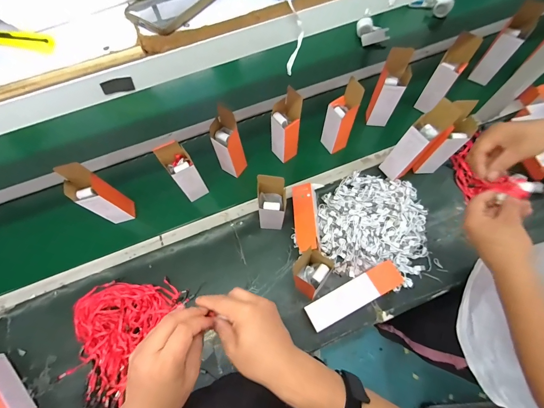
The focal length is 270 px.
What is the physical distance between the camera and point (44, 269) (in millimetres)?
1062

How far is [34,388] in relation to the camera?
661mm

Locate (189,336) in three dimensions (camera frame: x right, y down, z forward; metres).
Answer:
(-0.096, 0.155, 0.313)

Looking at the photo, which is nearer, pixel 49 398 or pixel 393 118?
pixel 49 398

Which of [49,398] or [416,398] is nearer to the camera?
[49,398]

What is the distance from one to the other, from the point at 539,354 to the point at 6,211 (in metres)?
1.387

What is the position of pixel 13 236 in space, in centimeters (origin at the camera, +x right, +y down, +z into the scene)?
(-94.2, 11.9, 97.4)

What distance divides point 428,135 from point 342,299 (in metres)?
0.465

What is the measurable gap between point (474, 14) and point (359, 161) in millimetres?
781

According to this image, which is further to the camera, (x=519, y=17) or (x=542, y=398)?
(x=519, y=17)

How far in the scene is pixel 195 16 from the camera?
336mm

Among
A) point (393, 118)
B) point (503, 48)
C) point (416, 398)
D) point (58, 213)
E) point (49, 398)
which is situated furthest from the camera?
point (416, 398)

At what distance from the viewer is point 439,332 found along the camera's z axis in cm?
86.9

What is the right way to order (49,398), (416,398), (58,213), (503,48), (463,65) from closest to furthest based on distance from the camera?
(49,398) → (463,65) → (503,48) → (58,213) → (416,398)

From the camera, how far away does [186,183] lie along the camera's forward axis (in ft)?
2.503

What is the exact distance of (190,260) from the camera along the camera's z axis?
0.767 m

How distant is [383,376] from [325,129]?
44.82 inches

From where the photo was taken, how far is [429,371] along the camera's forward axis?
4.201 ft

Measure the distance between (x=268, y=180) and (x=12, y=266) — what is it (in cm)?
109.2

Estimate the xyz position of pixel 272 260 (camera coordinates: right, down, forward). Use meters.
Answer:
(0.001, 0.163, 0.766)

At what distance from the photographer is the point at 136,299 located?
71.7 cm

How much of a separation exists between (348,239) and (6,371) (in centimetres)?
91.9

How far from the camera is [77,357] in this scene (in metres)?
0.704
